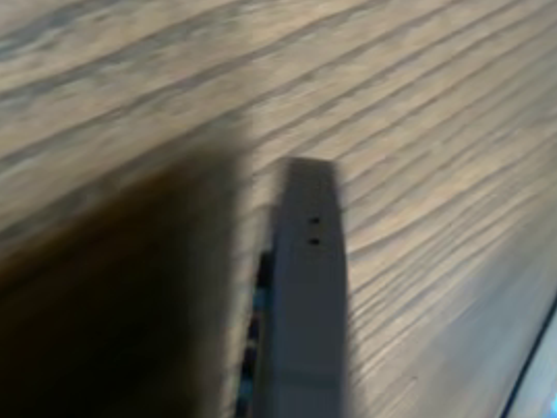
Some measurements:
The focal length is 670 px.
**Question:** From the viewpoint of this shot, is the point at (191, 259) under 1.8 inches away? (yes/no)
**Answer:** No.

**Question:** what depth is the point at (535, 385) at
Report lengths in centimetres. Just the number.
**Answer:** 53.8

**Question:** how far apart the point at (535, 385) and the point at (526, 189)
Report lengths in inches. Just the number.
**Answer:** 12.8

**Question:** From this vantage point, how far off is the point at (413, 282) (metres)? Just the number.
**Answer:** 0.197

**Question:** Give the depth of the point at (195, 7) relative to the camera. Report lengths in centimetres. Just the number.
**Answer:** 8.5

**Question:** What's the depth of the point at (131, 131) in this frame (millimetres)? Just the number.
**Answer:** 83

